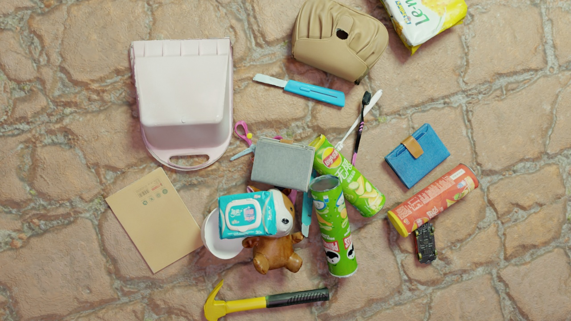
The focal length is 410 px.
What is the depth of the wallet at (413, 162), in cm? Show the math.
Endpoints: (395, 174), (439, 137)
Actual size ~ 13.5 cm
Apparent size = sqrt((439 - 395)**2 + (174 - 137)**2) = 57 px
Depth = focal length * actual size / apparent size = 410 * 13.5 / 57 = 97.1 cm
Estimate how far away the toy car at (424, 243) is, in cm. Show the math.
Endpoints: (423, 223), (427, 264)
Actual size ~ 9.9 cm
Apparent size = sqrt((427 - 423)**2 + (264 - 223)**2) = 41 px
Depth = focal length * actual size / apparent size = 410 * 9.9 / 41 = 99.0 cm
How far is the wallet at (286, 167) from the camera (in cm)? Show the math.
Endpoints: (253, 158), (312, 169)
Actual size ~ 13.2 cm
Apparent size = sqrt((312 - 253)**2 + (169 - 158)**2) = 60 px
Depth = focal length * actual size / apparent size = 410 * 13.2 / 60 = 90.2 cm
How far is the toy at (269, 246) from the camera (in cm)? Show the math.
Endpoints: (272, 188), (272, 270)
Actual size ~ 18.2 cm
Apparent size = 270 - 188 = 82 px
Depth = focal length * actual size / apparent size = 410 * 18.2 / 82 = 91.0 cm
